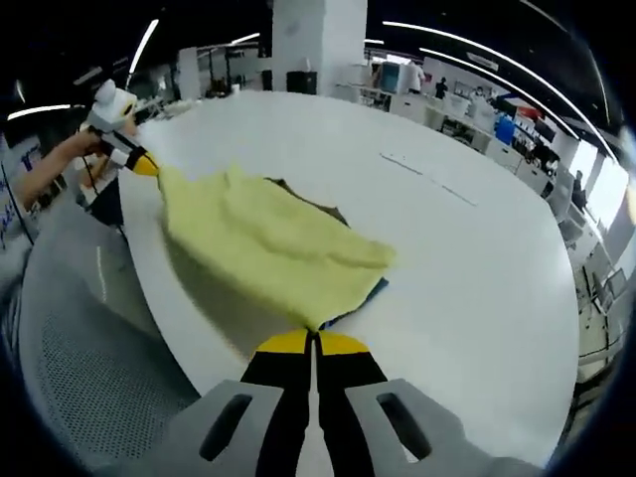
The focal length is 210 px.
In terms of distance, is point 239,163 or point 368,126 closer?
point 239,163

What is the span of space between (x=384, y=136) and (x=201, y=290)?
0.668 metres

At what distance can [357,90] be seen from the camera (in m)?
2.705

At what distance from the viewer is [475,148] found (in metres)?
2.817

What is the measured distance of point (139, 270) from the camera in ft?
0.749

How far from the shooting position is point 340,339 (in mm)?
97

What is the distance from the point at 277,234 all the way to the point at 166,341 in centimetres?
19.6

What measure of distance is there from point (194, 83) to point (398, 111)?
19.477ft

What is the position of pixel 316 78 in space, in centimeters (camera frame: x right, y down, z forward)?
(2.8, -213.5, 218.8)

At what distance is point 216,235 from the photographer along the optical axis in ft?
0.854

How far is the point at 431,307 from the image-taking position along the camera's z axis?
0.218 meters

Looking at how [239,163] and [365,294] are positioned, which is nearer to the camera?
[365,294]

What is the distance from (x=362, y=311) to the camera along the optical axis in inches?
8.53

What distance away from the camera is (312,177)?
398 millimetres

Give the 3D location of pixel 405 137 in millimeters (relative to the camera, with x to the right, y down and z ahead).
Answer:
(325, -362, 636)

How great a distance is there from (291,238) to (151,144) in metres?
0.810
